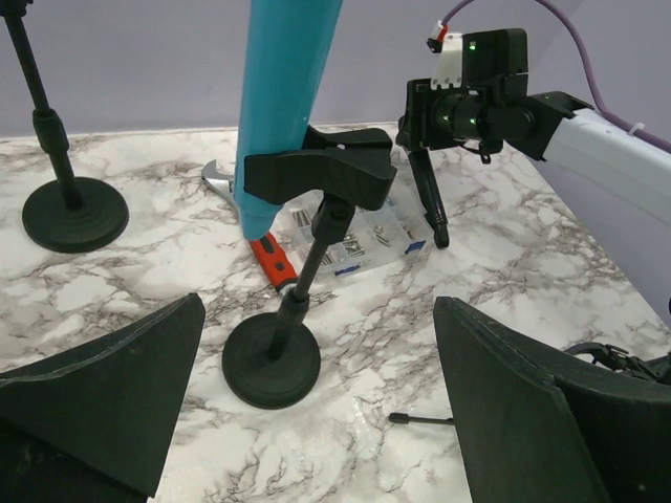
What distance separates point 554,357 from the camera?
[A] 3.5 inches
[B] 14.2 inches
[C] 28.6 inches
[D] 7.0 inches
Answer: A
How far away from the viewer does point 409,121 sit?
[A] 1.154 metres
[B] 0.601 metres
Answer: B
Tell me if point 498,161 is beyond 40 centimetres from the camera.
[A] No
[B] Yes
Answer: B
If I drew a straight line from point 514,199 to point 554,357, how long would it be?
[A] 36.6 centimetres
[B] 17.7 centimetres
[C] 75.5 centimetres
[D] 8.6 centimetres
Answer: C
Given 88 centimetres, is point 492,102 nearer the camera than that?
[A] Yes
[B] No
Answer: A
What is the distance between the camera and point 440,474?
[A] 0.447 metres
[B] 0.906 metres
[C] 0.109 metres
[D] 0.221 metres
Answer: A
